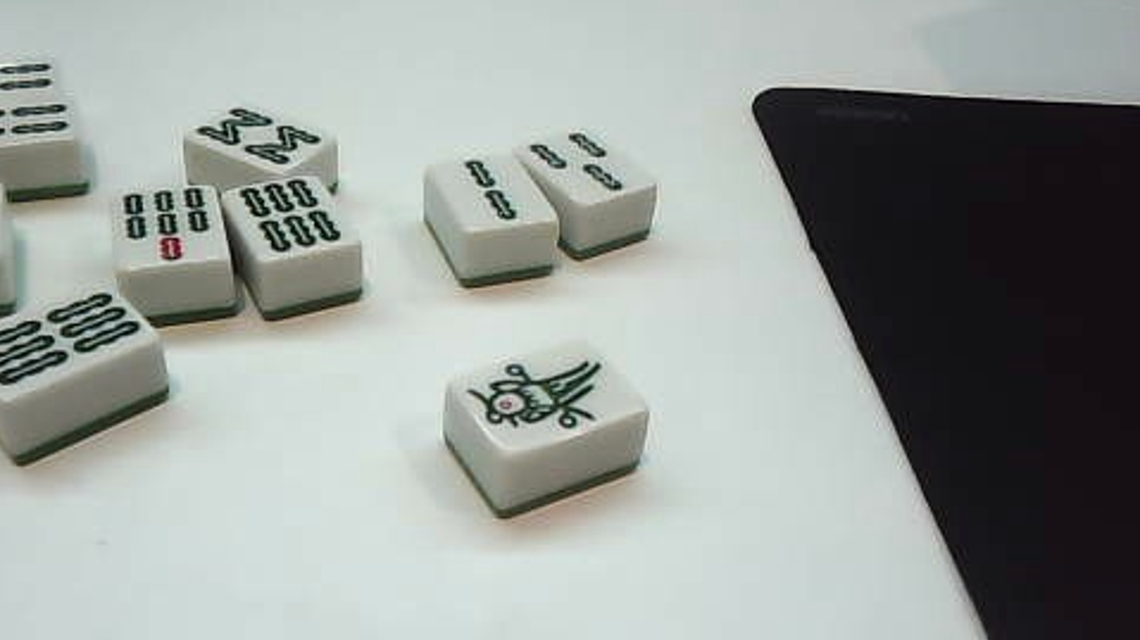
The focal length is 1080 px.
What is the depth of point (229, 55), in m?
0.47
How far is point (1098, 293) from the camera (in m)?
0.35
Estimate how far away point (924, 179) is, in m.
0.40
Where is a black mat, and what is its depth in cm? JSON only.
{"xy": [1005, 367], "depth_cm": 31.9}
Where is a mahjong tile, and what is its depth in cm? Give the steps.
Location: (546, 424)
Opposite edges: (455, 457), (634, 391)
Size in pixels = √((634 - 455)² + (457 - 391)²) = 191 px
Real size ≈ 4.8 cm
Distance = focal length × real size / size in pixels = 1080 × 4.8 / 191 = 27.1 cm
